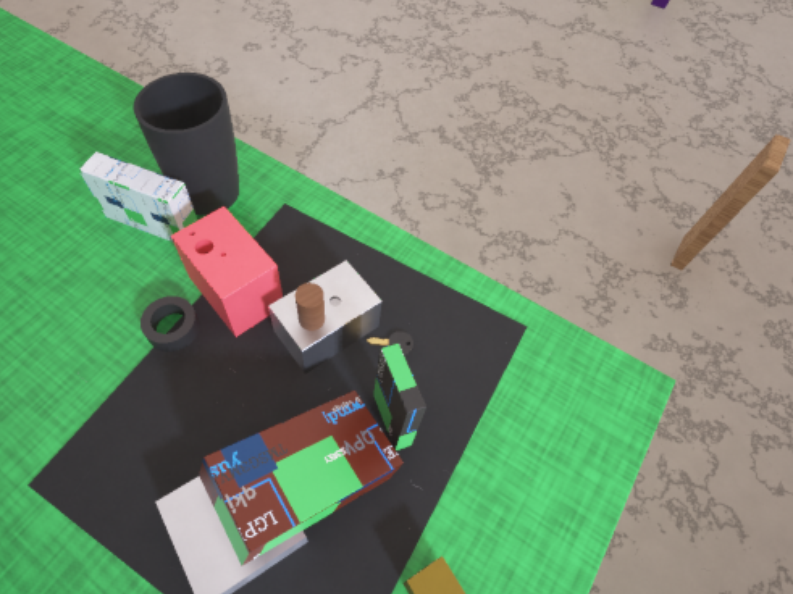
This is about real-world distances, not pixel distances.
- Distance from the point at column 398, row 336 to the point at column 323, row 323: 9 centimetres
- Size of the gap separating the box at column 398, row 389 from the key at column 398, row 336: 4 centimetres
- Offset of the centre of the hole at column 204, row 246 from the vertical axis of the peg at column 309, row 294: 12 centimetres
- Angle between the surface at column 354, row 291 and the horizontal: 0°
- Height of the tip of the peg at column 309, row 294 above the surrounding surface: 4 centimetres
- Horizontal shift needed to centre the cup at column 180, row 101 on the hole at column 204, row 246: 13 centimetres
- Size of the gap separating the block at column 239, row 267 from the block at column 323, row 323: 2 centimetres
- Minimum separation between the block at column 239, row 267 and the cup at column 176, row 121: 5 centimetres
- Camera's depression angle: 58°
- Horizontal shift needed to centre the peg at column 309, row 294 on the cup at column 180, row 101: 23 centimetres
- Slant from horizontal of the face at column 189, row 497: 0°
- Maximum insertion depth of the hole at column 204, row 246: 2 centimetres
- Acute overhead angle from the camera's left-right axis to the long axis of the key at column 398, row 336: 17°
